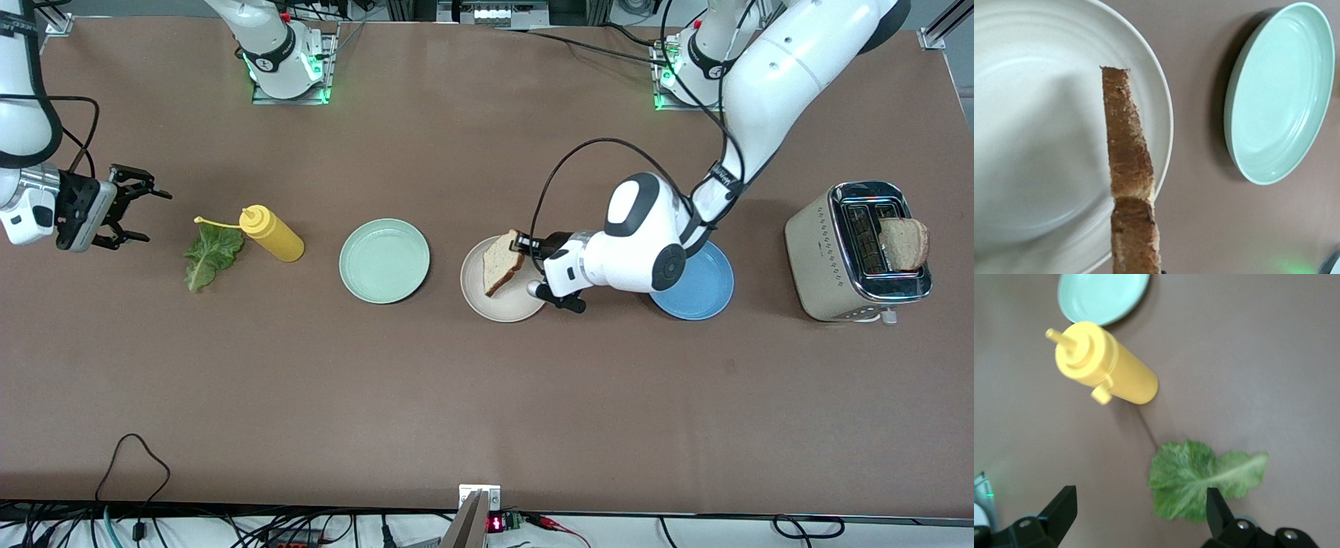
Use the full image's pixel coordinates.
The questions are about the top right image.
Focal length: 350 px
### Assess if the plate at [984, 166] is at a larger distance from the camera than the spot at pixel [1314, 180].
No.

### Need depth of the spot at pixel [1071, 167] from the camera. Roughly is fine. Spell it out.
Twenty-five centimetres.

### Estimate the camera's range to the spot at pixel [1216, 257]. Roughly is fine. Spell it out.
Forty-two centimetres.

### The spot at pixel [978, 117] is how far from the camera? Roughly is fine. Spell it out.
Twenty centimetres.

